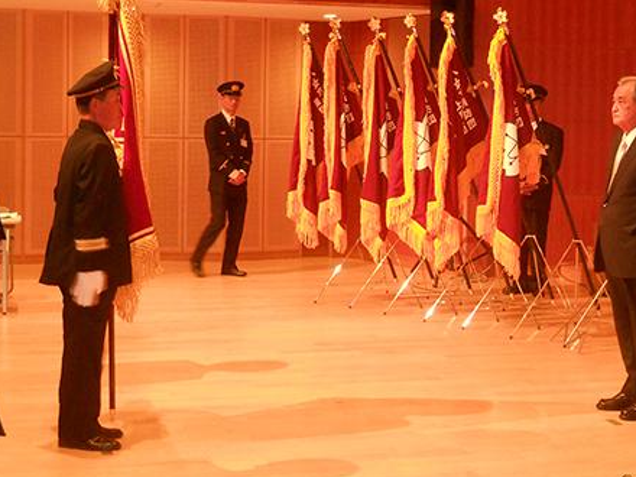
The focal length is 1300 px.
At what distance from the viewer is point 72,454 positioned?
5.21m

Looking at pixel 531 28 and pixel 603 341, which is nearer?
pixel 603 341

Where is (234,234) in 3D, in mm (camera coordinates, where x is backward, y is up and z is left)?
(-10966, 31, 700)

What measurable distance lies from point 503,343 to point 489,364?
0.71m

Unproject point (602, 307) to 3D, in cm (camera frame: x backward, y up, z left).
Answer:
(-931, -50, -205)

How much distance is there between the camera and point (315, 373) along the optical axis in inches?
270

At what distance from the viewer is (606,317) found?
29.1ft

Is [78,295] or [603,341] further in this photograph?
[603,341]

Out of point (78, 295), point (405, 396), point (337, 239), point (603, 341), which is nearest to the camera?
point (78, 295)

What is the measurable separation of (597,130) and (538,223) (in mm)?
1809

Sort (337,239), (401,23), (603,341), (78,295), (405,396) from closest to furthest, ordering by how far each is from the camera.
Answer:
(78,295) < (405,396) < (603,341) < (337,239) < (401,23)

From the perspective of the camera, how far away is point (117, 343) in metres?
7.72

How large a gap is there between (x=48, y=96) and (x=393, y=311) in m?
4.54

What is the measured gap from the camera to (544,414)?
19.5 ft

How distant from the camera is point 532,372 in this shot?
22.8 feet

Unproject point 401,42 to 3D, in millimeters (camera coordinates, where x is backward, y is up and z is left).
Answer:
(-11383, 1727, -732)

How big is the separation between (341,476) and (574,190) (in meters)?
6.64

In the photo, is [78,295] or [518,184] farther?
[518,184]

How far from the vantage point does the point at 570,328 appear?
328 inches

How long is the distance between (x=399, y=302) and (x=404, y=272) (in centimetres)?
163

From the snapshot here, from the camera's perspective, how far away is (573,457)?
17.0ft

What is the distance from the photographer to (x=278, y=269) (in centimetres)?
1146

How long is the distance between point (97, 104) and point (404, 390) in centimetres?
222
